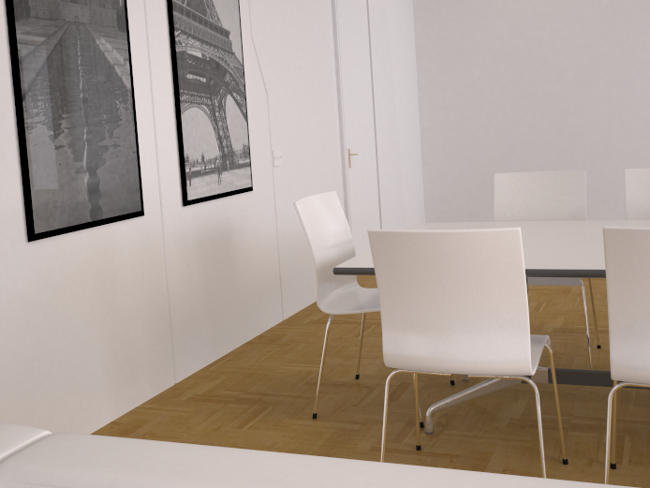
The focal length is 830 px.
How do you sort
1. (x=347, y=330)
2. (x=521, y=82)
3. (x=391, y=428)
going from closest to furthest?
1. (x=391, y=428)
2. (x=347, y=330)
3. (x=521, y=82)

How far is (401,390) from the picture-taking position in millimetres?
3930

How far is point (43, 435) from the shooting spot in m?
1.24

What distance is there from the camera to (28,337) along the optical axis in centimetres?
327

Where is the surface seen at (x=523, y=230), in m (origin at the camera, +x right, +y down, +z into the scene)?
(0.89, -0.06, 3.73)

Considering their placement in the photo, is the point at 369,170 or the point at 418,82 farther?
the point at 418,82

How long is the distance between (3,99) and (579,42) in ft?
21.6

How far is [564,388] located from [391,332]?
1442 mm

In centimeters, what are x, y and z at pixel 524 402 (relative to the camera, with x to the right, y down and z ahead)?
(87, 68, 367)

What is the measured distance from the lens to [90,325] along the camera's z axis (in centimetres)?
362

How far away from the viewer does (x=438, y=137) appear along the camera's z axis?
354 inches

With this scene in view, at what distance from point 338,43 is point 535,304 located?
2723 millimetres

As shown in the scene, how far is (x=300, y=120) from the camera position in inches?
223

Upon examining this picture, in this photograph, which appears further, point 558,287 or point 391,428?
point 558,287

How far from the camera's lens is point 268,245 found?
17.1 feet

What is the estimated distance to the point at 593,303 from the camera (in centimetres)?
430

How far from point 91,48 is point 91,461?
280cm

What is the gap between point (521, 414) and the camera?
353 cm

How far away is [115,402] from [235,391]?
22.9 inches

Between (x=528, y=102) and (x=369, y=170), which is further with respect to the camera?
(x=528, y=102)

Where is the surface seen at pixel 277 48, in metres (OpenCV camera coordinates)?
(-0.31, -1.28, 5.34)

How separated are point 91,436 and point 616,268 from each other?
1668mm

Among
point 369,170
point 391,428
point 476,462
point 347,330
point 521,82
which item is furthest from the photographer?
point 521,82
